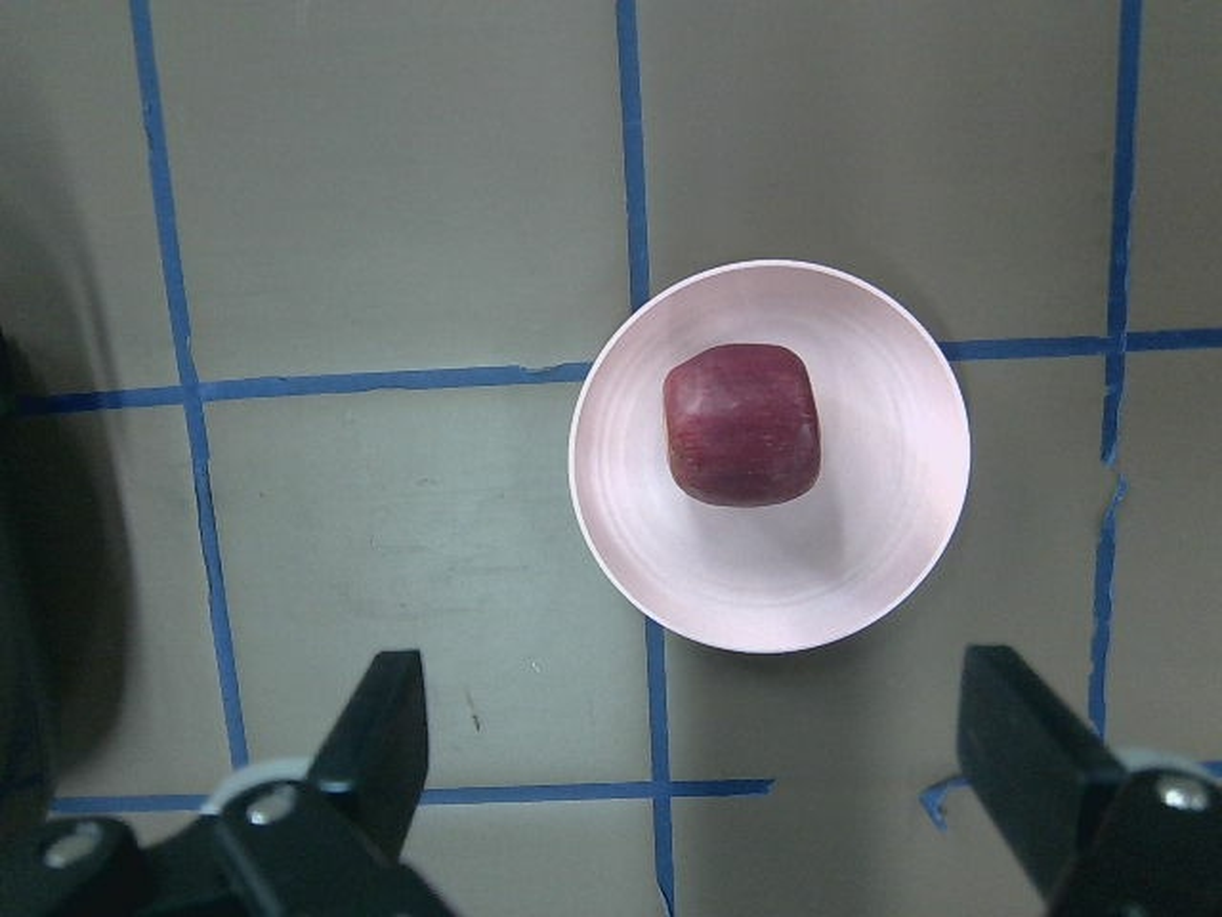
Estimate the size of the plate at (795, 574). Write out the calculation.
Actual size: about 19.6 cm
Edges: (569, 456), (969, 456)
Size in the image = 969 - 569 = 400 px
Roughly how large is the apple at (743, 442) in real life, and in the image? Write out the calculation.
Actual size: about 7.2 cm
Edges: (734, 345), (749, 505)
Size in the image = sqrt((749 - 734)^2 + (505 - 345)^2) = 161 px
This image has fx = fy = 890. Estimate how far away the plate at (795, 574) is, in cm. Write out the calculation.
Distance from the camera = focal length * actual size / size in the image = 890 * 19.6 / 400 = 43.6 cm
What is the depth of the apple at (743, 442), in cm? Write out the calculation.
Distance from the camera = focal length * actual size / size in the image = 890 * 7.2 / 161 = 39.8 cm
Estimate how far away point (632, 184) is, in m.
0.444
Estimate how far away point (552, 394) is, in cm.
46.5
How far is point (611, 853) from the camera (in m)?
0.513
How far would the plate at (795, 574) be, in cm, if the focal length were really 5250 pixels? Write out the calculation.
Distance from the camera = focal length * actual size / size in the image = 5250 * 19.6 / 400 = 257.3 cm
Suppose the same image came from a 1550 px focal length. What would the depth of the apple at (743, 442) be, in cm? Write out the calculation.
Distance from the camera = focal length * actual size / size in the image = 1550 * 7.2 / 161 = 69.3 cm
